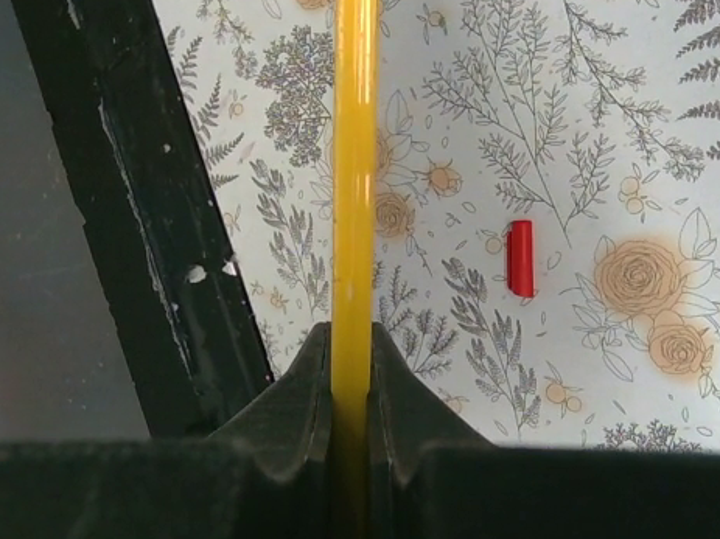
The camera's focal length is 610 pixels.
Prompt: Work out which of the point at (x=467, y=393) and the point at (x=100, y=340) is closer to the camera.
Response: the point at (x=467, y=393)

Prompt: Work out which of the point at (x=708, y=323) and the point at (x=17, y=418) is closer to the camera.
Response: the point at (x=708, y=323)

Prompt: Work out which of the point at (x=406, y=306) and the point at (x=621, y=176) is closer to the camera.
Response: the point at (x=621, y=176)

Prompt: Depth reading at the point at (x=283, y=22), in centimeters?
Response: about 37.6 centimetres

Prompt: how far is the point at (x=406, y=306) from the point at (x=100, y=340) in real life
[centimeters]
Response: about 25.3 centimetres

